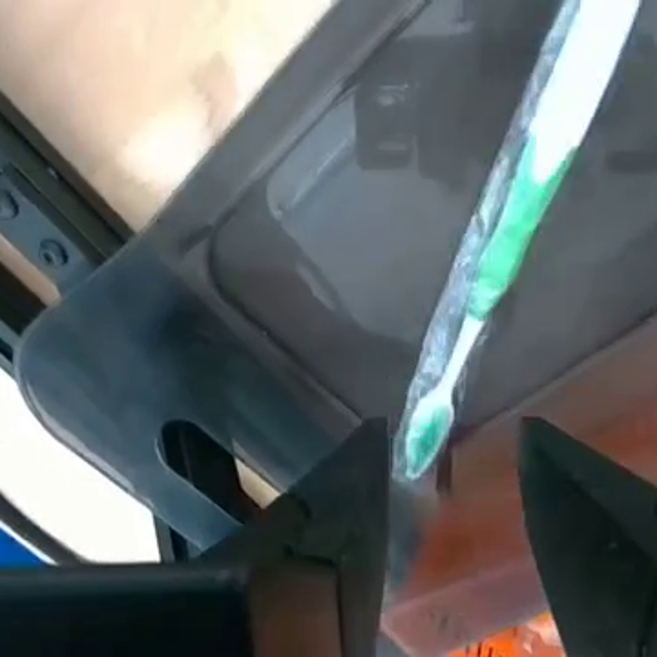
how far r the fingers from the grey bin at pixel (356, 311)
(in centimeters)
10.6
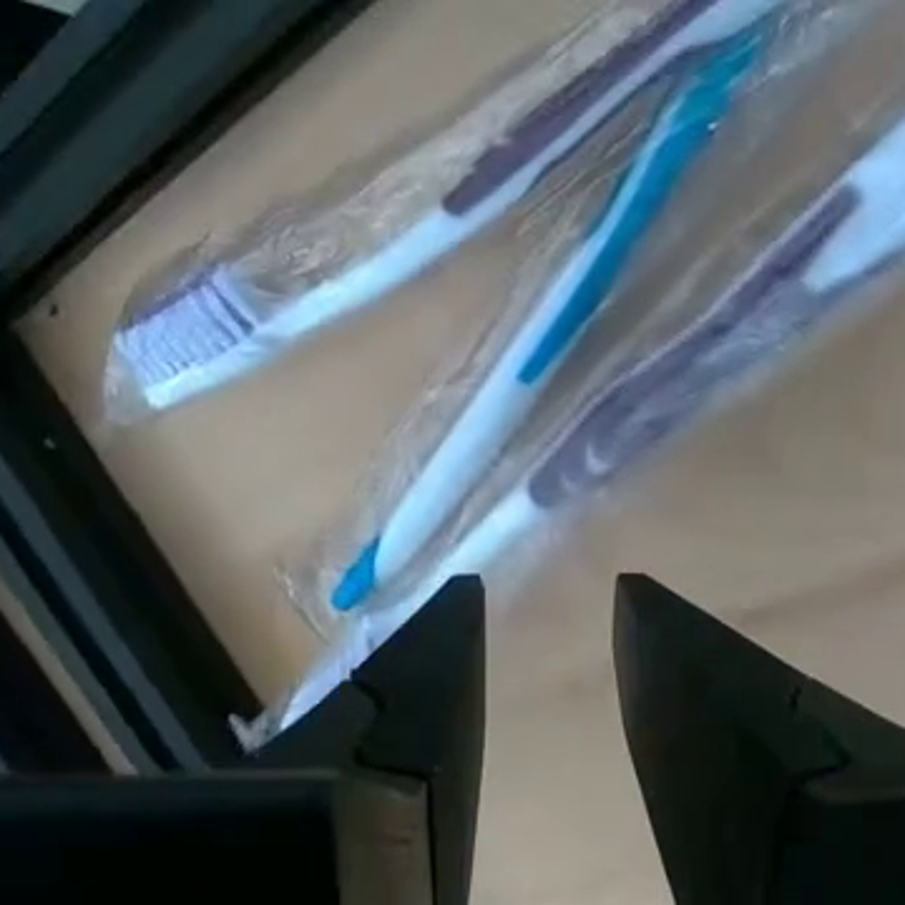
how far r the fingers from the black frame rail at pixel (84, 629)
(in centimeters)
10.5
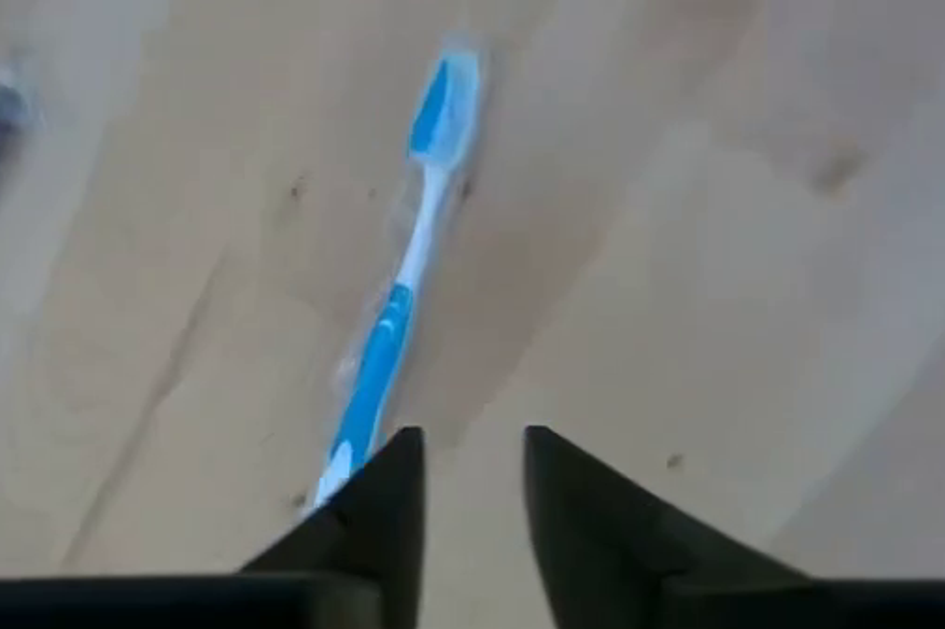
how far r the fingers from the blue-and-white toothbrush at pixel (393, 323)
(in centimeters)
8.3
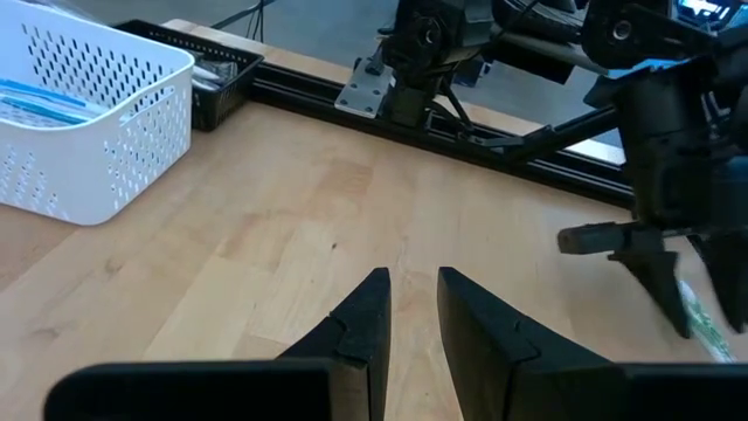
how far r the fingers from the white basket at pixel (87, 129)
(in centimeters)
21.4
